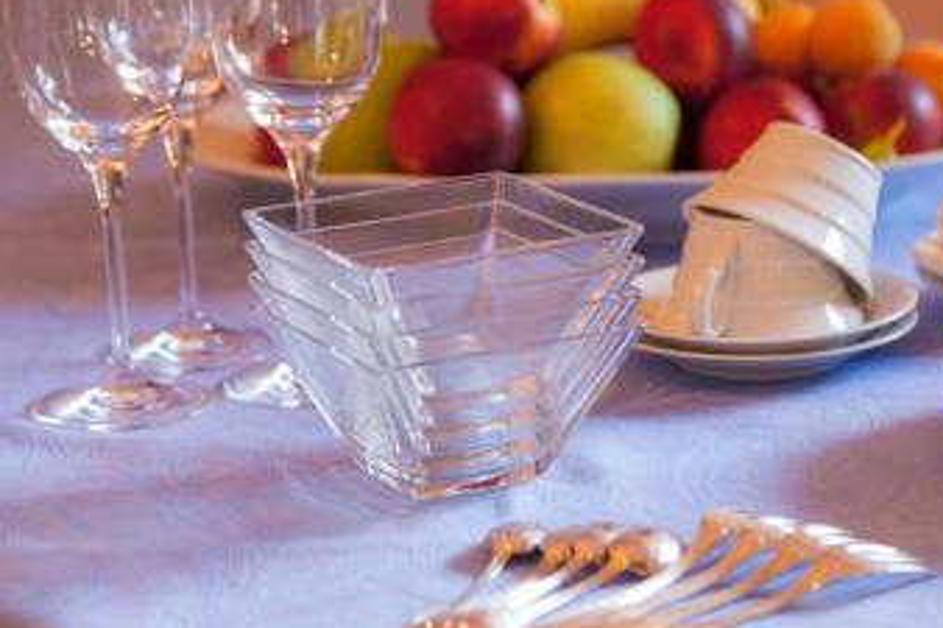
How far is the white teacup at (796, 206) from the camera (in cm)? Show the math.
Edge pixels: (691, 200), (871, 295)
Actual span: about 8.2 cm
Span in the image = sqrt((871 - 691)^2 + (295 - 200)^2) = 204 px
Focal length: about 3450 px
Distance = focal length * actual span / span in the image = 3450 * 8.2 / 204 = 138.7 cm
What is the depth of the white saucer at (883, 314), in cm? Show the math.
Edge pixels: (640, 298), (918, 303)
Actual span: about 11.6 cm
Span in the image = sqrt((918 - 640)^2 + (303 - 298)^2) = 278 px
Distance = focal length * actual span / span in the image = 3450 * 11.6 / 278 = 144.0 cm
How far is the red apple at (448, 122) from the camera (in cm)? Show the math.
Edge pixels: (388, 115), (526, 115)
Actual span: about 6.7 cm
Span in the image = 526 - 388 = 138 px
Distance = focal length * actual span / span in the image = 3450 * 6.7 / 138 = 167.5 cm
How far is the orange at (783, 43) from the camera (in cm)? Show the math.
Edge pixels: (791, 2), (791, 76)
Actual span: about 3.8 cm
Span in the image = 76 - 2 = 74 px
Distance = focal length * actual span / span in the image = 3450 * 3.8 / 74 = 177.2 cm
